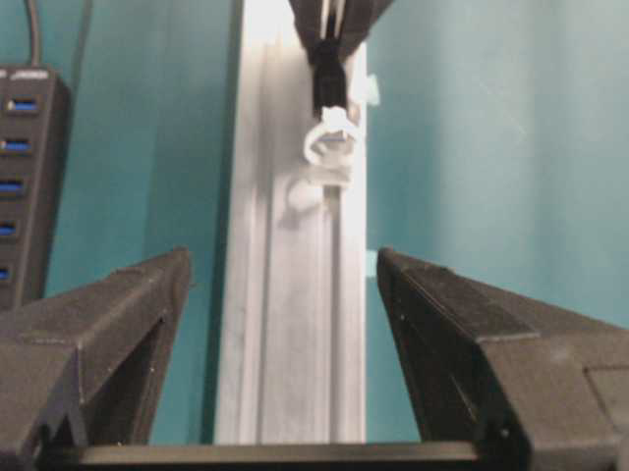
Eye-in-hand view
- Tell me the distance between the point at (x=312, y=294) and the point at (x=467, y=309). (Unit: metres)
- 0.175 metres
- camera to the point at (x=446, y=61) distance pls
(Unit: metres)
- 0.332 metres
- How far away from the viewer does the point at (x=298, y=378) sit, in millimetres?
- 263 millimetres
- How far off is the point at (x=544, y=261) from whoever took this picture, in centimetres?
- 29.8 centimetres
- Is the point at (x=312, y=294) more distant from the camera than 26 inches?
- no
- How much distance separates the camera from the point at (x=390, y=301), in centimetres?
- 14.2 centimetres
